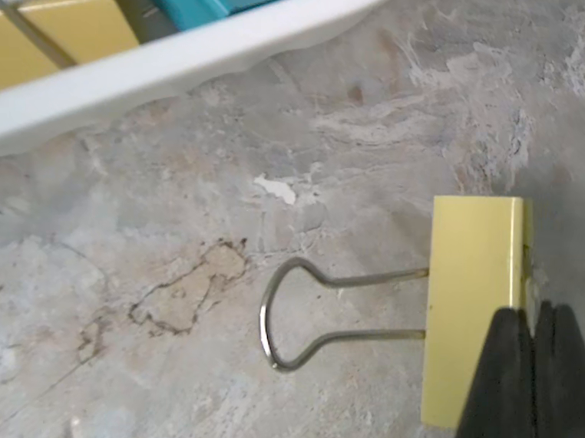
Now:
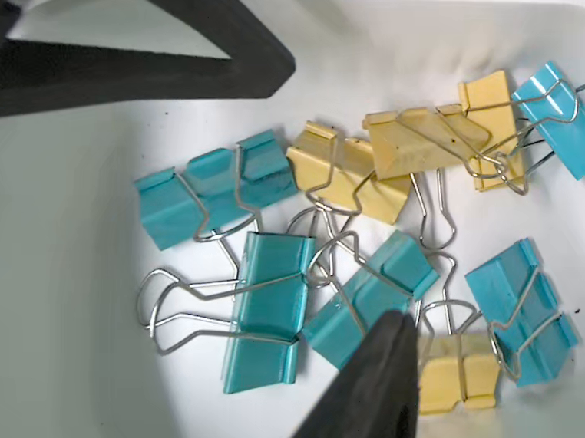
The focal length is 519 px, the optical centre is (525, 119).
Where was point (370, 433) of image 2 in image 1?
on the gripper
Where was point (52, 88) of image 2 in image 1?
moved
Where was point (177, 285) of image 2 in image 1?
out of view
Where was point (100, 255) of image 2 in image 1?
out of view
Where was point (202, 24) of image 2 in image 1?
out of view
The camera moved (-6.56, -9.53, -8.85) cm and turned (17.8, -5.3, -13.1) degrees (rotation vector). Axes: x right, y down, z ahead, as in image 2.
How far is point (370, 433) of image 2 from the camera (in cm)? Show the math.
Match in image 1: it moves with the camera, so can't triangulate
Depth ~ 6.8 cm
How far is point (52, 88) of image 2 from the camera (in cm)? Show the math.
Match in image 1: it moved, so can't triangulate
Depth ~ 11.4 cm
